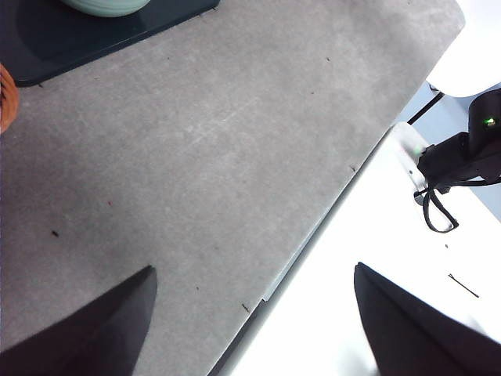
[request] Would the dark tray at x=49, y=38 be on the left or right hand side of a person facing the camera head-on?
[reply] right
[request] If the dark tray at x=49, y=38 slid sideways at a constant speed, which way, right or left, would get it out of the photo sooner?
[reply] left
